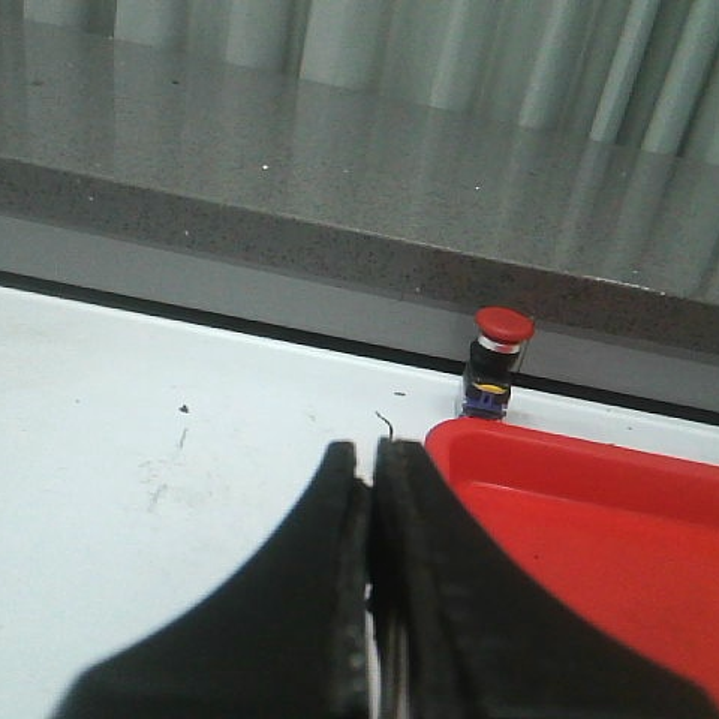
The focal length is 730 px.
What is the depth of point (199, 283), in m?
0.543
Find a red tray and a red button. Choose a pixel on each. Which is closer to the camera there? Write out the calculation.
Red tray: pixel (718, 569), depth ~ 40.1 cm
Red button: pixel (505, 325), depth ~ 46.4 cm
Comparison: 40.1 < 46.4
Closer: red tray
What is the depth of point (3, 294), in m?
0.536
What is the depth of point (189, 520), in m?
0.362
